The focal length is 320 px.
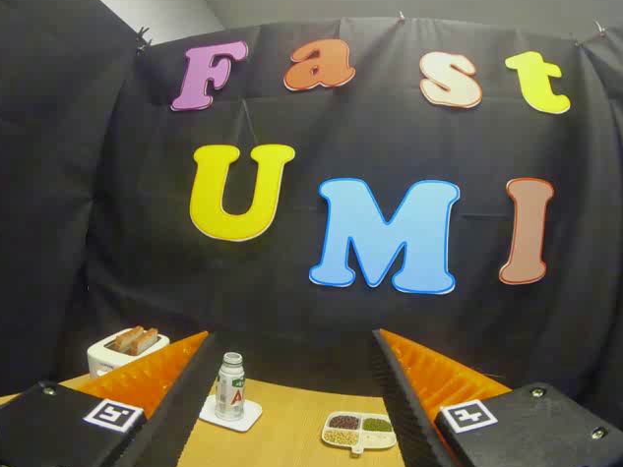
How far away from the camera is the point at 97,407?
6.3 cm

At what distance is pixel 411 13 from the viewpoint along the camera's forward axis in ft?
4.65

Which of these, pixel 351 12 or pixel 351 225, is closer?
pixel 351 225

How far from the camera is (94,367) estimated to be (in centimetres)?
49.2

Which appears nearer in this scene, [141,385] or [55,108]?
[141,385]

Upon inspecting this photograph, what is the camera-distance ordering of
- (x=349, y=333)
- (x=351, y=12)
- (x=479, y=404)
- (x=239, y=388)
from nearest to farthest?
(x=479, y=404) → (x=239, y=388) → (x=349, y=333) → (x=351, y=12)

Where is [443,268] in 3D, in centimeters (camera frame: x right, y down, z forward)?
(28.3, 9.1, 65.3)

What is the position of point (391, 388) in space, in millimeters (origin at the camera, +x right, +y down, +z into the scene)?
(31, 70, 110)

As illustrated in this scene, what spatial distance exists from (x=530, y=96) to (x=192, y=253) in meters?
1.00

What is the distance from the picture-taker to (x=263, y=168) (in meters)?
0.76

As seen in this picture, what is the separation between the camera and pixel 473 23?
68.0 cm

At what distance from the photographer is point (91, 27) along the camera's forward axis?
2.134 ft

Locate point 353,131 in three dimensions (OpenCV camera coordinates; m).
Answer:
(0.101, -0.274, 0.720)

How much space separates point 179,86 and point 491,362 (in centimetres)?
125.6

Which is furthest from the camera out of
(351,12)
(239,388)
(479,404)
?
(351,12)

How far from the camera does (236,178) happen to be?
77.8 cm

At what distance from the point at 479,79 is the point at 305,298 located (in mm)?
768

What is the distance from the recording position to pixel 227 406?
56.7cm

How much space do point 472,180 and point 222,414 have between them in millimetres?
794

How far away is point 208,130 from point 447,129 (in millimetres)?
624

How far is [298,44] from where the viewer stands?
0.81 m

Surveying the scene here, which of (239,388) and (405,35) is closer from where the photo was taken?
(239,388)

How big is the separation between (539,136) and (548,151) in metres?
0.05
